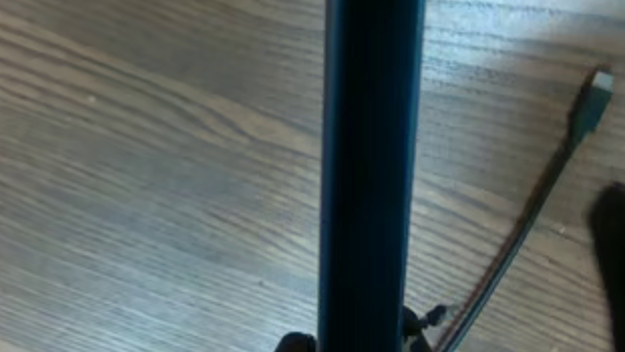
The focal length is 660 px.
- how far away is point (31, 206) from the camera in this shot
[meters] A rough figure will do.
- Roughly 0.32 m
- What distance separates point (549, 67) from the camera, in meters? A rough figure will do.
- Roughly 0.29 m
- From the camera's point of view, is point (553, 246) more than 0.8 m away? Reply YES or NO.
- NO
- Distance from point (553, 246) to point (31, 206), in meters? A rough figure will do.
- Roughly 0.26 m
- Camera distance of point (290, 61), in meters? A rough figure will do.
- Roughly 0.30 m
- what depth is point (107, 232) at
[meters] A rough figure will do.
- Roughly 0.32 m
